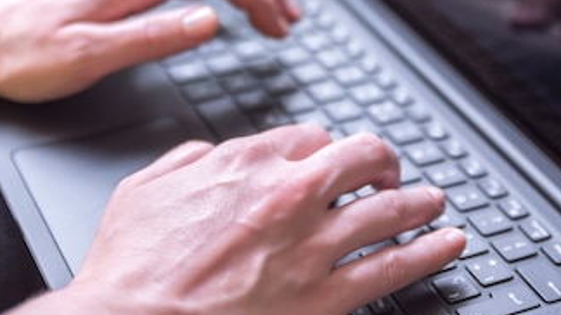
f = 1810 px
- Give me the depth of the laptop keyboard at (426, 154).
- Around 88.1 centimeters.
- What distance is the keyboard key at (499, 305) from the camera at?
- Around 78.6 centimeters.
